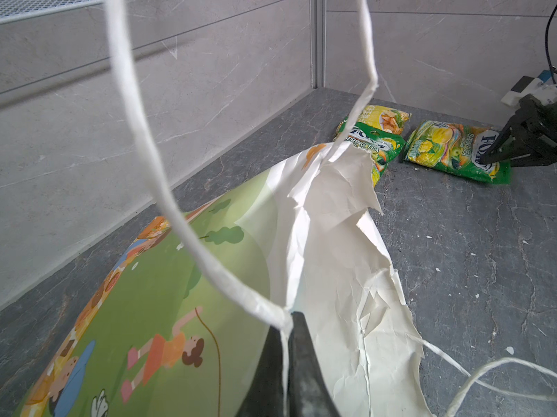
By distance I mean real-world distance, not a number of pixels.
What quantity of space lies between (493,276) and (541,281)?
52mm

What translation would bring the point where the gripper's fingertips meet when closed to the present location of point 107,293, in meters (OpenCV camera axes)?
(-0.122, 0.008, 0.074)

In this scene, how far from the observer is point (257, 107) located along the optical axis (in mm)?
623

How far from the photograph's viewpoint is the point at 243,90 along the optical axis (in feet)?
1.868

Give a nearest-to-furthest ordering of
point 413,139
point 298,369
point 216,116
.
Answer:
point 298,369, point 413,139, point 216,116

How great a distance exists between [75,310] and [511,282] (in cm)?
58.6

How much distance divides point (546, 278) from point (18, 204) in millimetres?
726

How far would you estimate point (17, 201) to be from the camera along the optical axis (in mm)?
354

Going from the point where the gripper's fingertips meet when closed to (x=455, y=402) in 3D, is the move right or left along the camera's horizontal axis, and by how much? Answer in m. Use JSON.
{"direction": "right", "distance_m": 0.169}

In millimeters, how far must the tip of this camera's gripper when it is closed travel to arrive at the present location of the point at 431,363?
248

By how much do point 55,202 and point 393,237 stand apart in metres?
0.533

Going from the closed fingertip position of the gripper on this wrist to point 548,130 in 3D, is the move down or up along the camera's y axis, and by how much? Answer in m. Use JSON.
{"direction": "up", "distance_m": 0.145}

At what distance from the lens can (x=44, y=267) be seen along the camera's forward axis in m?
0.400

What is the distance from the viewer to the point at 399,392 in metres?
0.230

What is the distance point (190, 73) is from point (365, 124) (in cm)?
36.6

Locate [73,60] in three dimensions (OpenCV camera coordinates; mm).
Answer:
(-288, -196, 335)

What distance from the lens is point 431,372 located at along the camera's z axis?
9.69 inches

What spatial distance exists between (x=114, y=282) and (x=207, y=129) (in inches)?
16.80

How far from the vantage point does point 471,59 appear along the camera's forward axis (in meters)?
0.506

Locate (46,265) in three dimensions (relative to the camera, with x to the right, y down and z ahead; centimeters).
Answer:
(-37.5, 8.5, 40.1)

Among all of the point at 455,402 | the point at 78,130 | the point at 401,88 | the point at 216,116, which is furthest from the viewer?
the point at 401,88

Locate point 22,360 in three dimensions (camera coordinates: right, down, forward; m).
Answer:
(-0.317, 0.176, 0.314)

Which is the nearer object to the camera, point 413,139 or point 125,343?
point 125,343

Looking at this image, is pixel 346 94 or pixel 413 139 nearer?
pixel 413 139

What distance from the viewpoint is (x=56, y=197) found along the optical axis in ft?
1.261

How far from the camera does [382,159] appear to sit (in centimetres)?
41.9

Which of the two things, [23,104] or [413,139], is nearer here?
[23,104]
